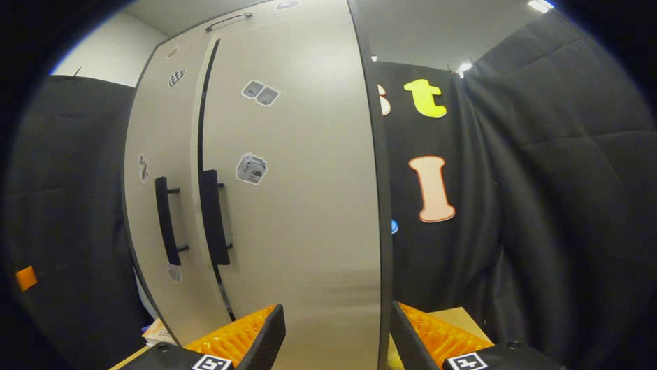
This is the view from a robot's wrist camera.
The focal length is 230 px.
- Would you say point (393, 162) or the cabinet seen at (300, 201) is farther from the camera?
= point (393, 162)
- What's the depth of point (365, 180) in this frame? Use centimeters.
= 28.0
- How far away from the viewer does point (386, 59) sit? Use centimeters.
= 113.0
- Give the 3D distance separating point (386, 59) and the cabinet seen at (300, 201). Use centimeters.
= 130.2
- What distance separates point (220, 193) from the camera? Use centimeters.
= 27.5
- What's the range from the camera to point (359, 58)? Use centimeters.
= 28.3
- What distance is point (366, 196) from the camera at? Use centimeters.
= 28.0
